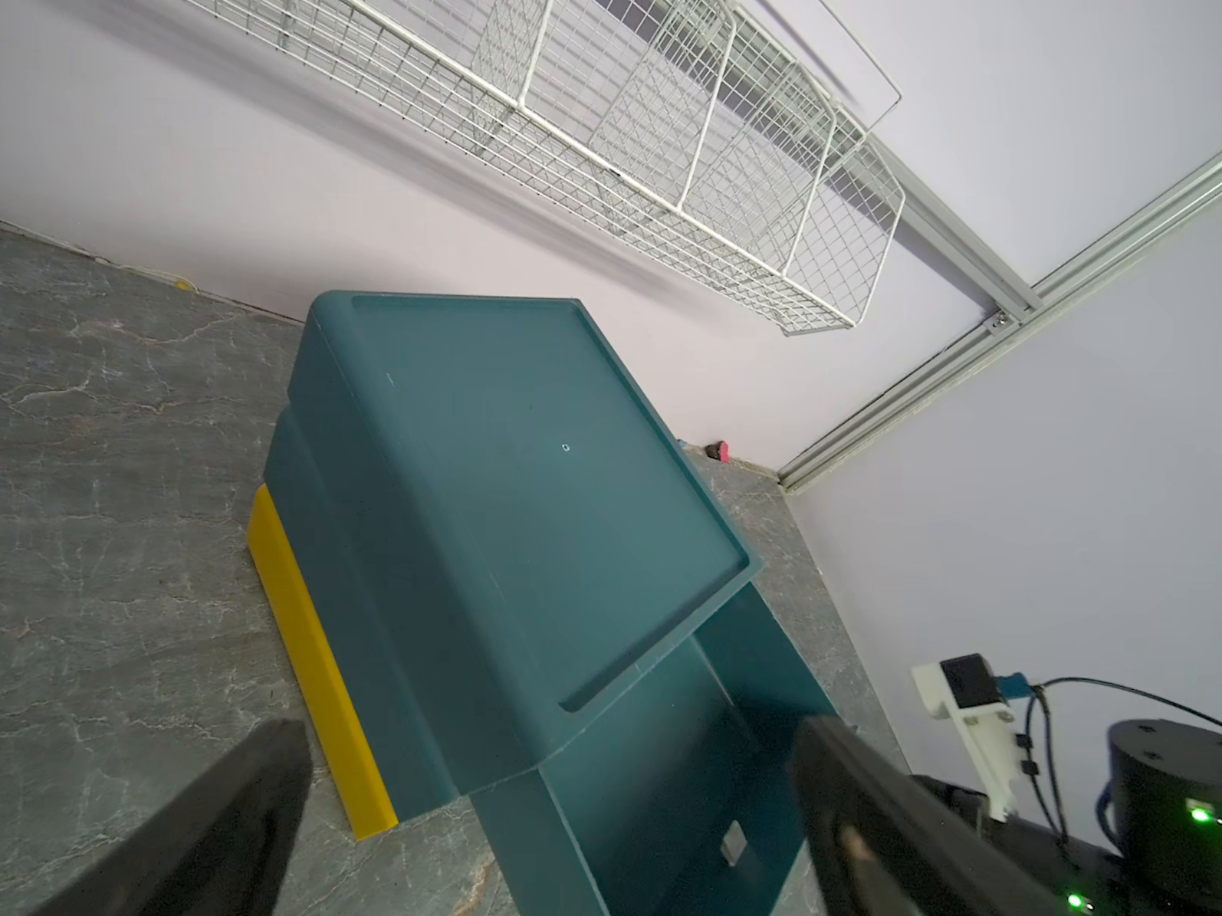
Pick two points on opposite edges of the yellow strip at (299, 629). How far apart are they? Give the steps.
Actual size ≈ 19.5 cm
Edges: (253, 509), (378, 832)
Apparent size = √((378 - 253)² + (832 - 509)²) = 346 px
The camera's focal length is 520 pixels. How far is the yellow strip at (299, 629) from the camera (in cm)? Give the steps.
Distance = focal length × actual size / apparent size = 520 × 19.5 / 346 = 29.3 cm
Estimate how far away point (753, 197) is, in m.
0.50
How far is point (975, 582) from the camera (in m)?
0.68
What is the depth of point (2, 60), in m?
0.35
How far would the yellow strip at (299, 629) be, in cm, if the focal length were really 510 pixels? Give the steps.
Distance = focal length × actual size / apparent size = 510 × 19.5 / 346 = 28.7 cm
